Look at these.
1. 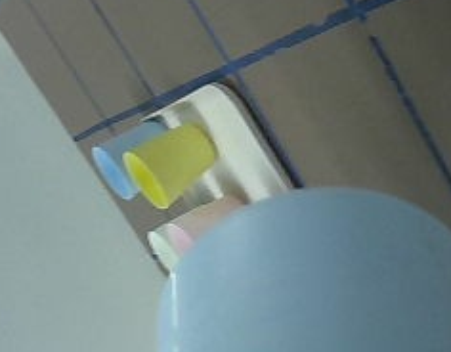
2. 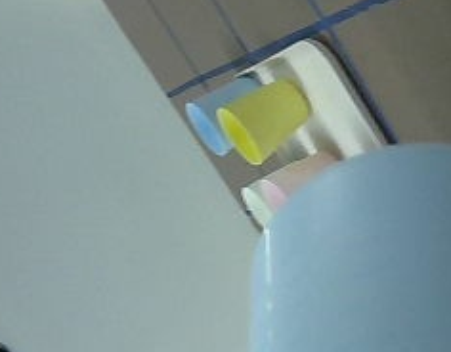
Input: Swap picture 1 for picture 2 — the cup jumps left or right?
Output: right
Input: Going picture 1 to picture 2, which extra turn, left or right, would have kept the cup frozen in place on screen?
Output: right
